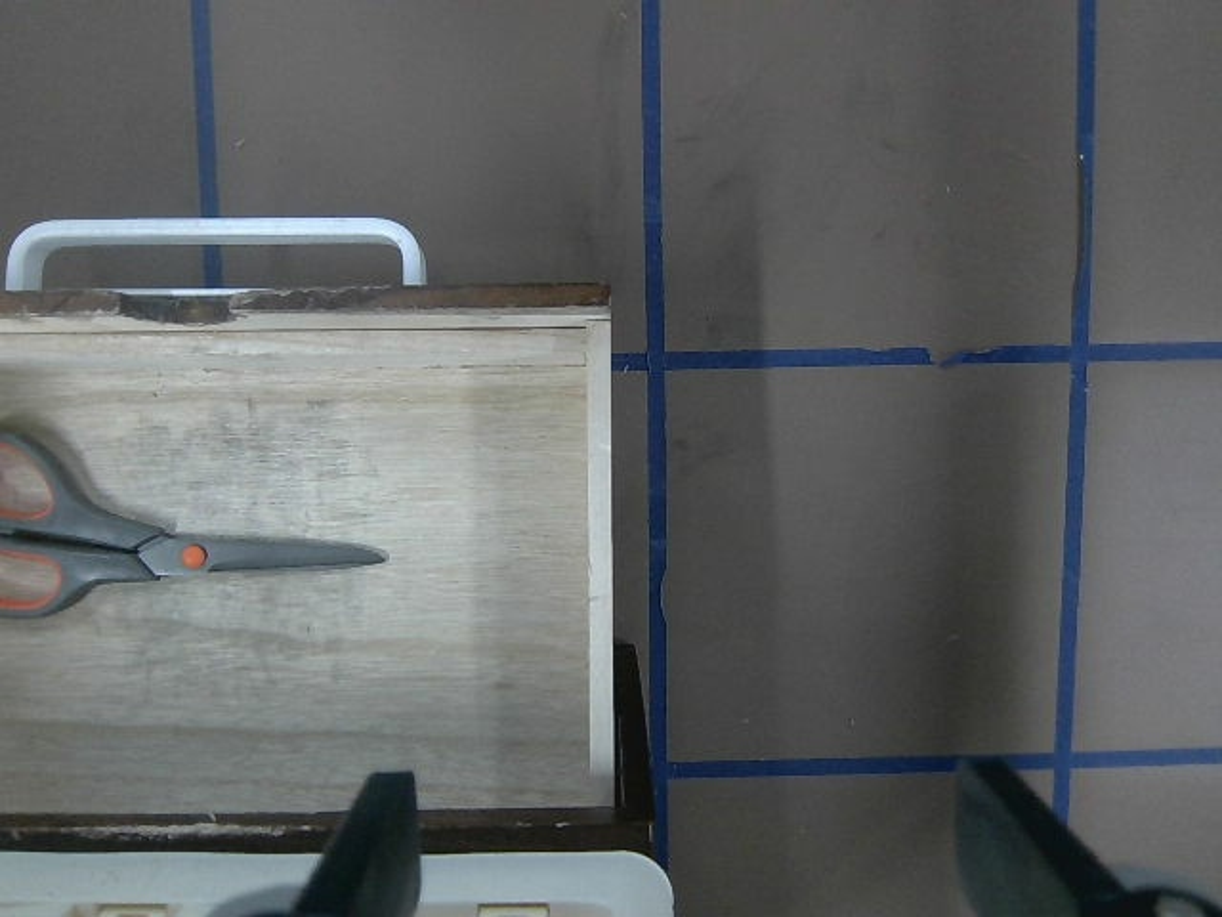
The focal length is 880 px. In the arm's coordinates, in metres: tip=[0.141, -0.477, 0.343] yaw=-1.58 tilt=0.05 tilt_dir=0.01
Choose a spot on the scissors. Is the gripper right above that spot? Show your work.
Scissors: at (174, 554)
Where the gripper would land: (639, 532)
Offset right in the picture ≈ -0.203 m
Offset up in the picture ≈ 0.011 m (as if seen from straight overhead; perspective puts the point's pixel below the landing spot)
Picture right, in the arm's axes = (cos(yaw), sin(yaw)) = (cos(-1.58), sin(-1.58)) = (-0.009, -1.000)
Picture up, in the arm's axes = (-sin(yaw), cos(yaw)) = (1.000, -0.009)
Move = offset right × picture right + offset up × picture up = -0.203 × (-0.009, -1.000) + 0.011 × (1.000, -0.009) = (0.013, 0.203) m
New position = tip + move = (0.141, -0.477) + (0.013, 0.203) = (0.154, -0.274) m
Length of the move = √(0.013² + 0.203²) = 0.203 m
Lined up (within 0.02 m)? 0.203 ≥ 0.02, so no
